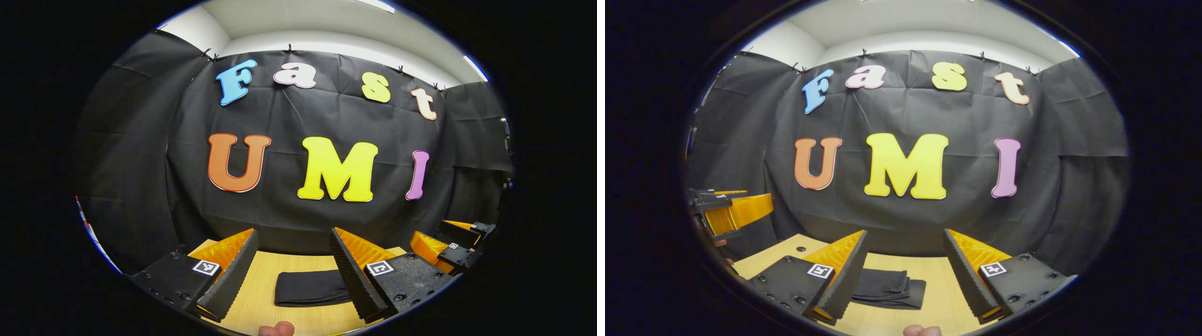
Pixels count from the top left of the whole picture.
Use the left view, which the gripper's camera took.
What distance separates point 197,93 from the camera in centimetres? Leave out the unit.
59.9
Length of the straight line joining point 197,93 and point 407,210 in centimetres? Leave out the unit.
138.2
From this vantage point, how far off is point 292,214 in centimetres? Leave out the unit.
62.1
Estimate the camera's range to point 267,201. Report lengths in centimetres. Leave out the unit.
62.9
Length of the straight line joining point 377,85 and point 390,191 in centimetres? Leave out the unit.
68.0
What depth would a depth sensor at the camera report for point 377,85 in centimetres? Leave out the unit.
64.5
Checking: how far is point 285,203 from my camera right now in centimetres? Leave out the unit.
62.4
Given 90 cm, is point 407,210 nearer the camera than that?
yes
